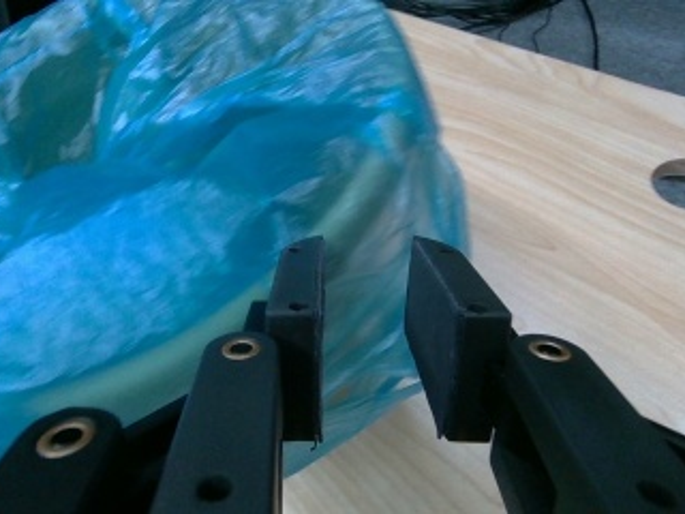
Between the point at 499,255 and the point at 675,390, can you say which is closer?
the point at 675,390

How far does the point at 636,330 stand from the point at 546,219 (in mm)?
95

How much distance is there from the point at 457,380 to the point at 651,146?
372mm

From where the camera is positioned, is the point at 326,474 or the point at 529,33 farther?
the point at 529,33

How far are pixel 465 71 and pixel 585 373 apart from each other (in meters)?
0.442

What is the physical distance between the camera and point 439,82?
17.75 inches

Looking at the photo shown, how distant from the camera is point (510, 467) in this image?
6.8 centimetres

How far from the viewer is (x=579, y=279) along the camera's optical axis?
309 mm

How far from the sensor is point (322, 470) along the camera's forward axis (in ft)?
0.874

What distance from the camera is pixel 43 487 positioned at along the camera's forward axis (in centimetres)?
4.7

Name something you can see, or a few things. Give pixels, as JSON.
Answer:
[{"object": "bag", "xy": [84, 215]}]

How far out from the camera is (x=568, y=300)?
0.992 feet

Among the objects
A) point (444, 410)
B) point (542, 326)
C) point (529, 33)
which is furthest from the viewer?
point (529, 33)

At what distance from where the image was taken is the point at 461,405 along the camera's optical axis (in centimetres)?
7.8

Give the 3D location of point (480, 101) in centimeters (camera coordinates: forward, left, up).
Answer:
(42.5, -12.4, 14.0)

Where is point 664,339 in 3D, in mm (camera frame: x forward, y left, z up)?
(279, -187, -48)

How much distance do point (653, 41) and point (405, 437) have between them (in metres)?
1.545

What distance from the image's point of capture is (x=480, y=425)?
7.9 cm
